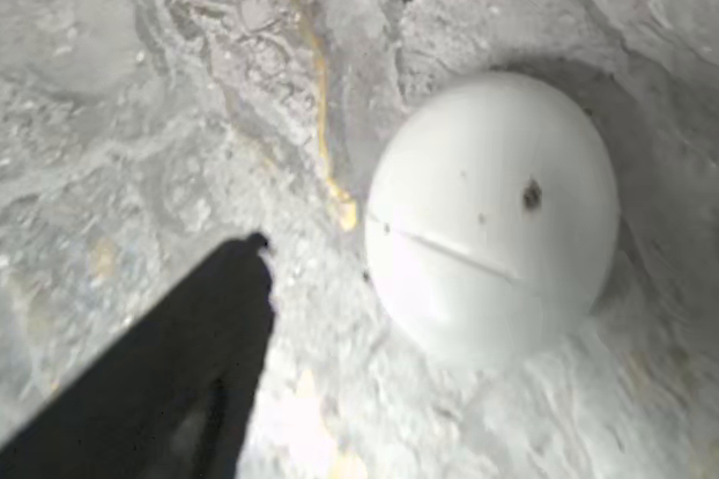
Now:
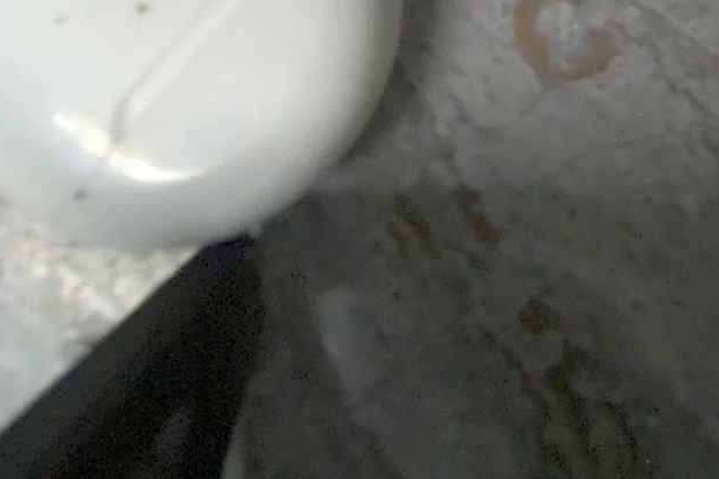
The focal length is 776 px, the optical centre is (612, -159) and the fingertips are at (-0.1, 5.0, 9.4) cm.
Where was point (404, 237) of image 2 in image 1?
[637, 376]
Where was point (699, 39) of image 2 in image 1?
out of view
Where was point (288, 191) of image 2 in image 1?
[562, 329]
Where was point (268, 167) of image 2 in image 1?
[550, 315]
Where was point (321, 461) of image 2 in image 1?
out of view
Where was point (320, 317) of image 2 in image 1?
[581, 421]
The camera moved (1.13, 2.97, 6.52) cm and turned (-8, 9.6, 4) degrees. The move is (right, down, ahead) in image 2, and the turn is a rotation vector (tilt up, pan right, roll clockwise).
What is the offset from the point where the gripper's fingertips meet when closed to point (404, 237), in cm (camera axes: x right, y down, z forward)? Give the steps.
Same point in image 1: (637, 376)
Lens distortion: small
With the camera's turn undone = (637, 376) rotated by (8, -9.6, -4) degrees = (541, 233)
Disparity in x = 541 − 404 = 137 px
Pixels from centre = 541 − 612 = -71 px
Depth = (focal length × move right − pixels from centre × move ahead) ÷ disparity = (776 × 1.13 − (-71) × 6.52) ÷ 137 = (876.88 − (-462.92)) ÷ 137 = 1339.8 ÷ 137 = 9.8 cm
Right of the camera ≈ -2.6 cm
Down from the camera ≈ 4.7 cm
Offset = (right, down, depth) − fingertips = (-2.6, 4.7, 9.8) − (-0.1, 5.0, 9.4) = (-2.5, -0.3, 0.4) cm
Between the fingers? maybe
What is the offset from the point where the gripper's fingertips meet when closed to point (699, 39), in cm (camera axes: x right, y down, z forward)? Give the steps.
Same point in image 1: out of view, so can't triangulate
Estimated depth ≈ 10.9 cm
Right of the camera ≈ 1.2 cm
Down from the camera ≈ 2.6 cm
Offset = (right, down, depth) − fingertips = (1.2, 2.6, 10.9) − (-0.1, 5.0, 9.4) = (1.3, -2.4, 1.5) cm
Between the fingers? no
